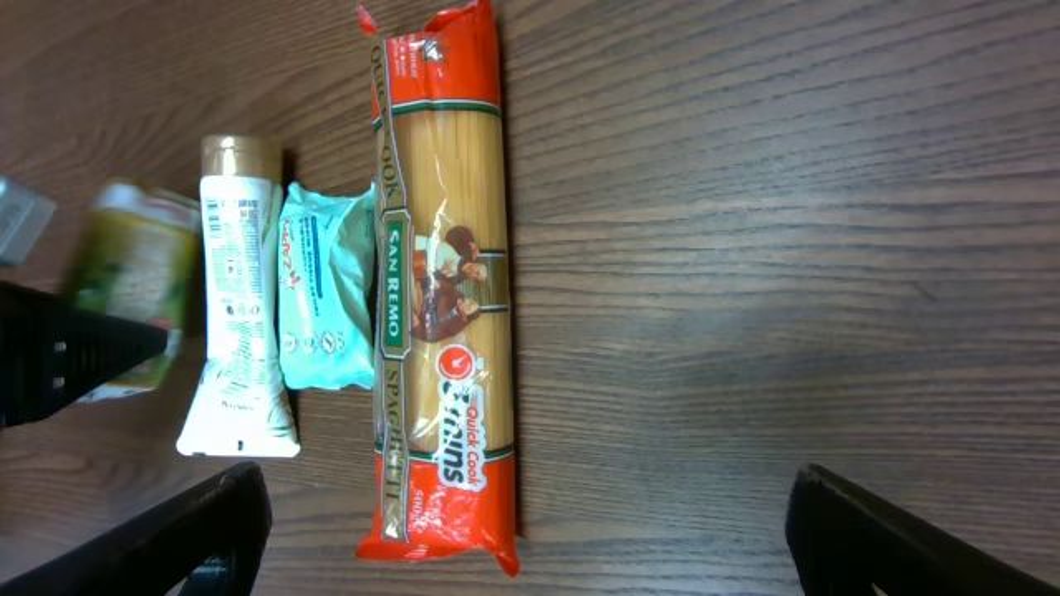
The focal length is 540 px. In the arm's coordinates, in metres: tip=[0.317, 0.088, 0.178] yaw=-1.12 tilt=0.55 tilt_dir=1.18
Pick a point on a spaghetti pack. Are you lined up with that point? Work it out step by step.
Spaghetti pack: at (443, 325)
Going straight down, the gripper lands at: (669, 356)
Offset right in the image: about -0.109 m
Offset up in the image: about 0.014 m
Image right, in the arm's axes = (cos(yaw), sin(yaw)) = (cos(-1.12), sin(-1.12)) = (0.436, -0.900)
Image up, in the arm's axes = (-sin(yaw), cos(yaw)) = (0.900, 0.436)
Move = offset right * image right + offset up * image up = -0.109 * (0.436, -0.900) + 0.014 * (0.900, 0.436) = (-0.035, 0.104) m
New position = tip + move = (0.317, 0.088) + (-0.035, 0.104) = (0.282, 0.192) m
Distance to move = sqrt((-0.035)^2 + 0.104^2) = 0.110 m
Lined up (within 0.02 m)? 0.110 >= 0.02, so no
